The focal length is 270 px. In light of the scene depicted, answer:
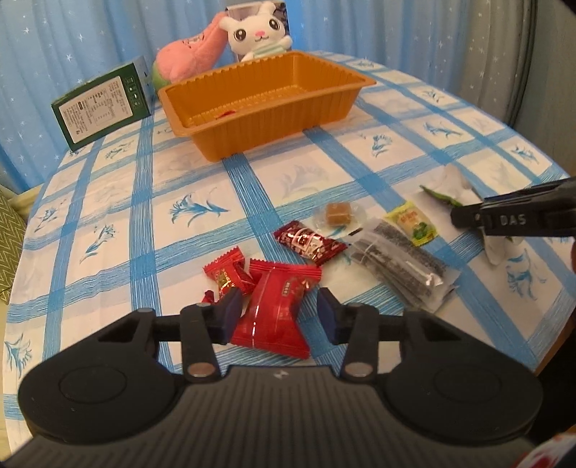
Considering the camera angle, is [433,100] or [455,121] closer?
[455,121]

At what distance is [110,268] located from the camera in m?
0.220

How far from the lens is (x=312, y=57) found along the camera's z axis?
39.4 cm

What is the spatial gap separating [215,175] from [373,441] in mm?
295

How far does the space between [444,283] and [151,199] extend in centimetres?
29.8

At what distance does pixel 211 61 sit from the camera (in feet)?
1.726

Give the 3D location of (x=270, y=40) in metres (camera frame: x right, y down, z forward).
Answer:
(-0.020, -0.384, 0.453)

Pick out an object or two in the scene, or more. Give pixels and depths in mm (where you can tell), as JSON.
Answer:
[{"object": "big red packet", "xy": [275, 309], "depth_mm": 148}, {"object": "clear-wrapped brown cube", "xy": [338, 215]}, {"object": "yellow-green sachet", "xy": [413, 223], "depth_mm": 205}, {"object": "small red candy", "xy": [226, 275], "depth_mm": 183}]

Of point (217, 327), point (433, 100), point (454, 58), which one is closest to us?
point (217, 327)

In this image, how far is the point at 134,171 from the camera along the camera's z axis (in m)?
0.329

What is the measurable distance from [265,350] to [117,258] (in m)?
0.171

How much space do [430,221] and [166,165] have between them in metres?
0.316

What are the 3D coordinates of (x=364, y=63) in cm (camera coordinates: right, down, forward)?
(21.3, -41.4, 56.3)

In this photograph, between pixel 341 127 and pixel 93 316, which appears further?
pixel 341 127

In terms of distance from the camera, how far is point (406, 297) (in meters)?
0.163

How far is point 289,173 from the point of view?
0.936 ft

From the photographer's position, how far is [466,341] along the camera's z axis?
62mm

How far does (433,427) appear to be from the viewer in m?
0.036
